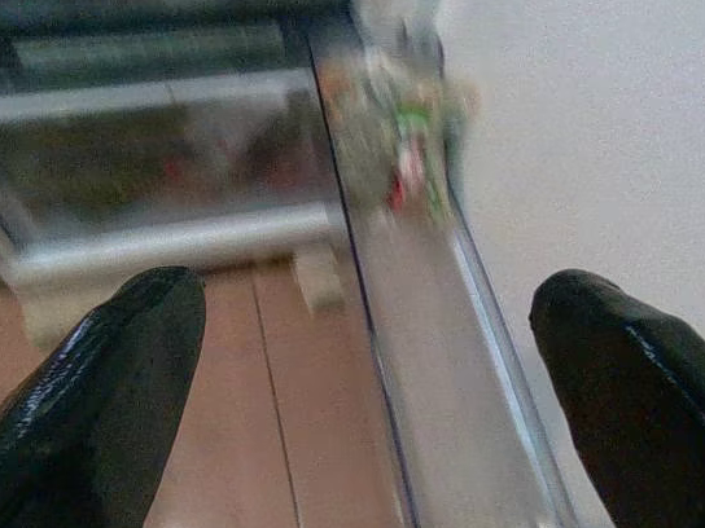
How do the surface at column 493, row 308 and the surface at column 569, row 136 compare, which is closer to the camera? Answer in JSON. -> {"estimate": "surface at column 569, row 136"}
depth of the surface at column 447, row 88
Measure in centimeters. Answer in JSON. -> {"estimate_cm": 41.4}
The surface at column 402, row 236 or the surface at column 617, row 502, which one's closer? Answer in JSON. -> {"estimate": "surface at column 617, row 502"}
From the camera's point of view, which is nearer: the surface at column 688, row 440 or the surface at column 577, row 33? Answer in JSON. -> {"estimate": "surface at column 688, row 440"}
